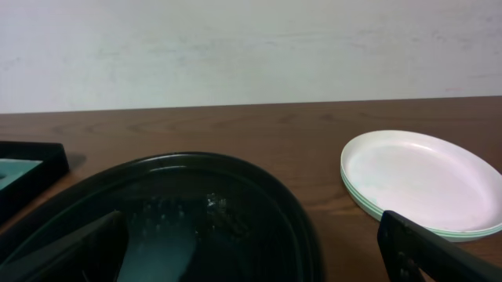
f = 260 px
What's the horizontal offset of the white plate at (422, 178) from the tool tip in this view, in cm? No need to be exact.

right: 23 centimetres

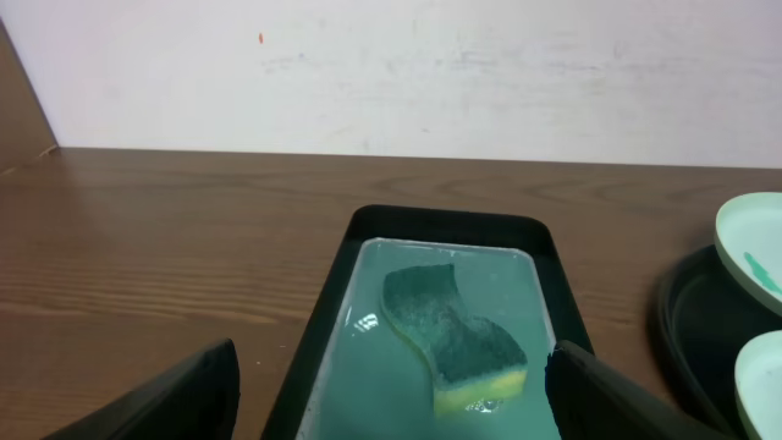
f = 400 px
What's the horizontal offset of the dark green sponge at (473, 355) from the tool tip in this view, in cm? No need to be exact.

right: 5 centimetres

